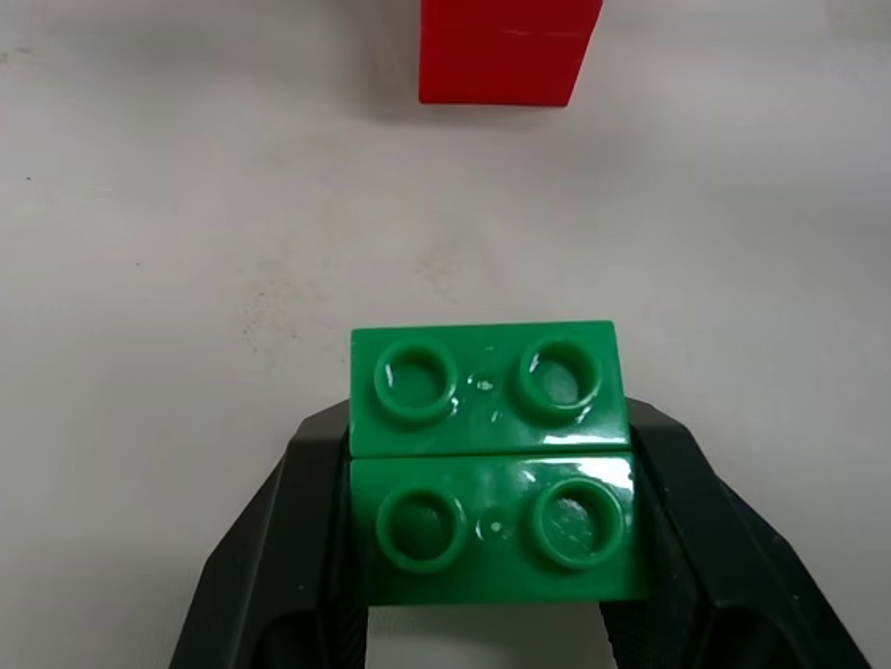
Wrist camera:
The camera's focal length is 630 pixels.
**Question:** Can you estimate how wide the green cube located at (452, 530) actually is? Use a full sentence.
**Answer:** A grasp on the green cube located at (452, 530) requires a jaw opening of about 16 mm.

